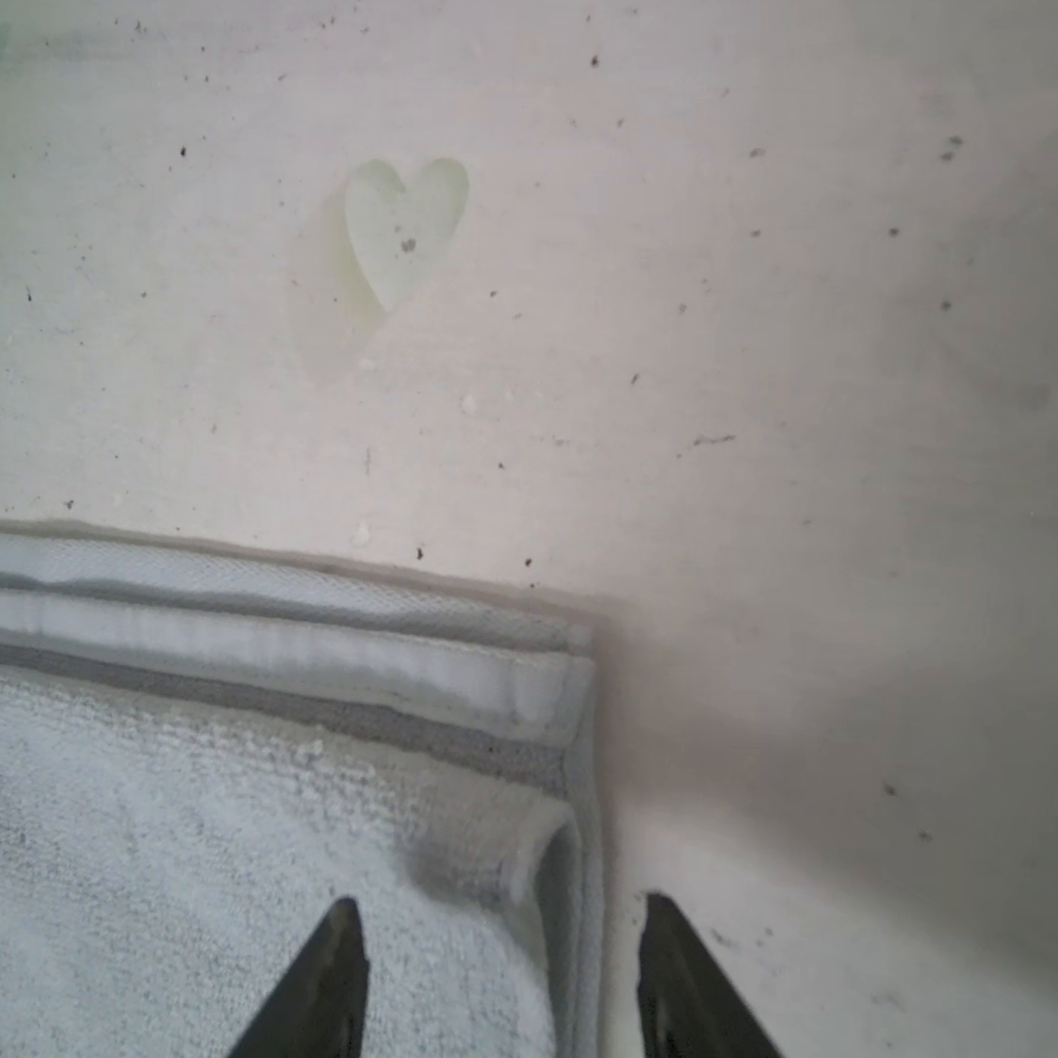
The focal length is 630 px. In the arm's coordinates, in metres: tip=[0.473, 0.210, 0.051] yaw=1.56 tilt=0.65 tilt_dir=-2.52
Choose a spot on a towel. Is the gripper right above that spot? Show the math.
Towel: pixel (7, 822)
Going straight down, the gripper lands at: (530, 891)
Error right in the image ≈ -0.148 m
Error up in the image ≈ -0.008 m (as if seen from straight overhead; perspective puts the point's pixel above the landing spot)
Image right, in the arm's axes = (cos(yaw), sin(yaw)) = (cos(1.56), sin(1.56)) = (0.011, 1.000)
Image up, in the arm's axes = (-sin(yaw), cos(yaw)) = (-1.000, 0.011)
Move = error right × image right + error up × image up = -0.148 × (0.011, 1.000) + (-0.008) × (-1.000, 0.011) = (0.006, -0.148) m
Target = tip + move = (0.473, 0.210) + (0.006, -0.148) = (0.479, 0.062) m
Distance to move = √(0.006² + (-0.148)²) = 0.148 m
Lined up (within 0.02 m)? 0.148 ≥ 0.02, so no
